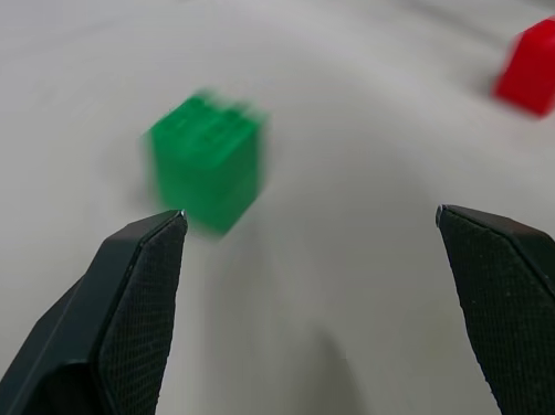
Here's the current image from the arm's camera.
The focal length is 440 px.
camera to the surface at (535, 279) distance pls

6.7 cm.

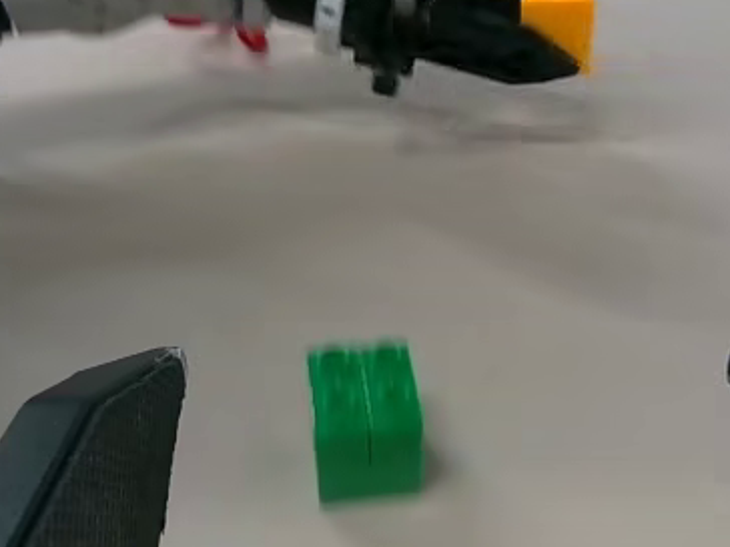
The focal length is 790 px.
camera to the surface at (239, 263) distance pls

31.4 cm.

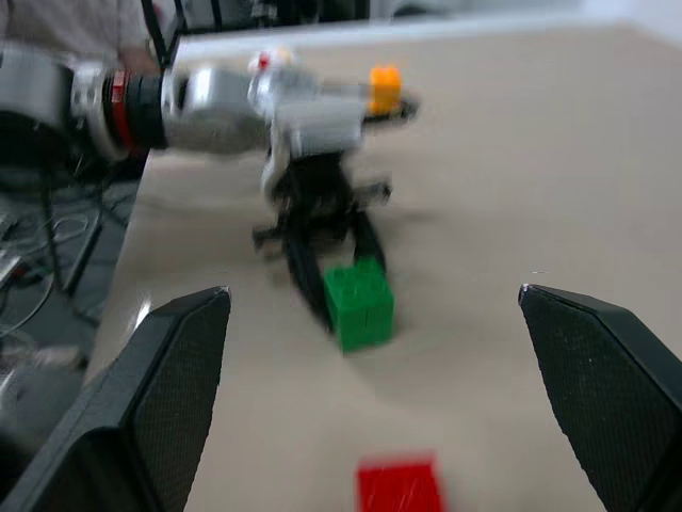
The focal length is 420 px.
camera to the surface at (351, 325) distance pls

22.2 cm.

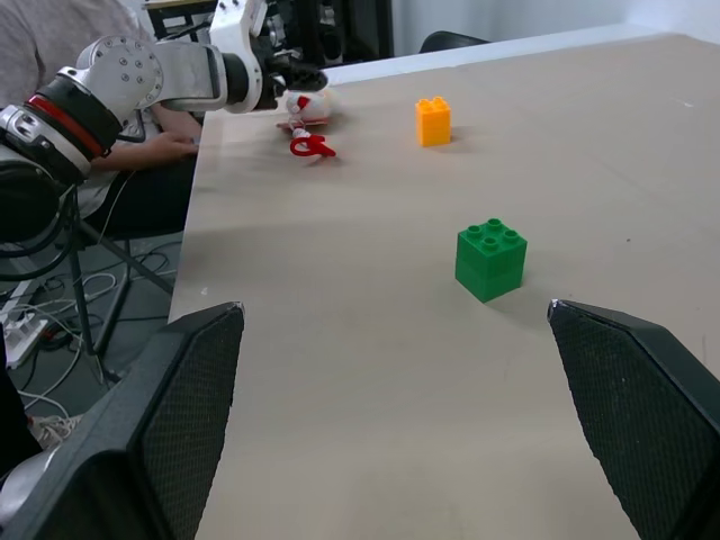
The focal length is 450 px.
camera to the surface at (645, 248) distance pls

30.3 cm.

